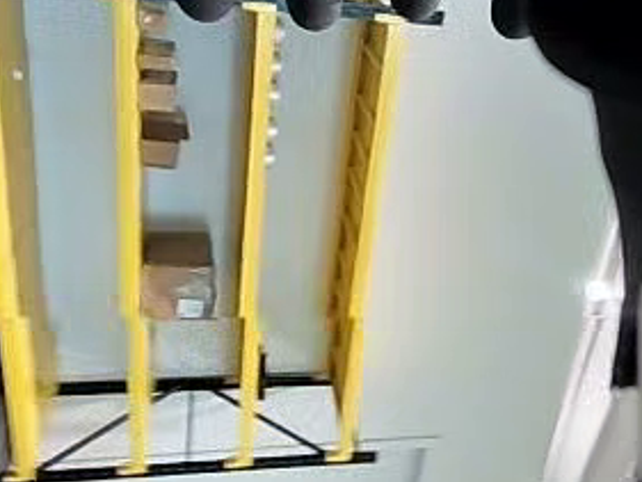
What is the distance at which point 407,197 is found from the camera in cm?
202.8

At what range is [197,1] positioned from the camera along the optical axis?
174 millimetres

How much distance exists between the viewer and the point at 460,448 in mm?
2584

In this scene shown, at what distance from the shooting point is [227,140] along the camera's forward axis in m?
1.83

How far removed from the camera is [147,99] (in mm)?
1666

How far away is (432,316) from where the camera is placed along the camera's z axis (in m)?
2.26
